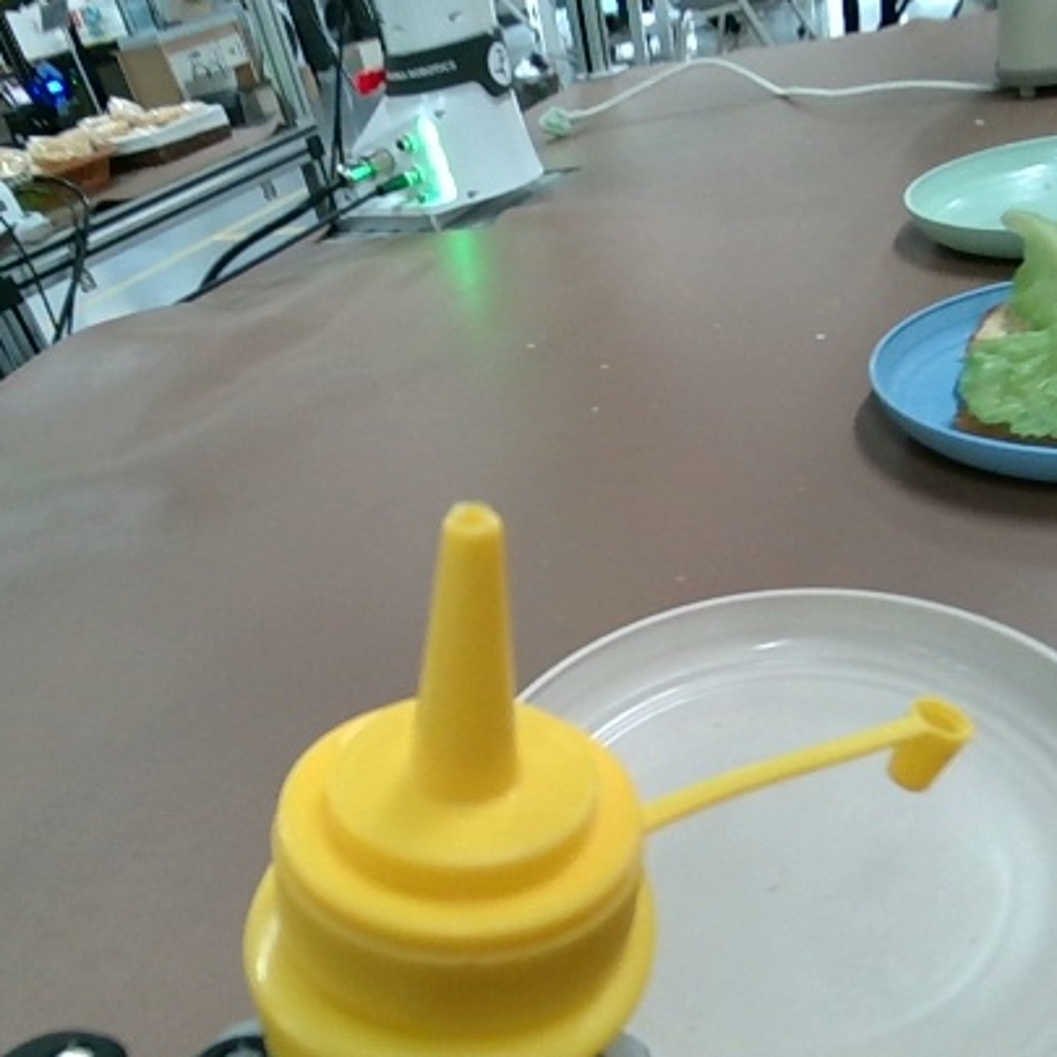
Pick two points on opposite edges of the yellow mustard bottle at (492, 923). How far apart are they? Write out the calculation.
True span: about 4.4 cm
Edge pixels: (282, 796), (632, 1009)
Span in the image = sqrt((632 - 282)^2 + (1009 - 796)^2) = 410 px
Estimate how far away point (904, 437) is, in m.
0.48
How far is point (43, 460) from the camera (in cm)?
69.3
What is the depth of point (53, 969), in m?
0.32
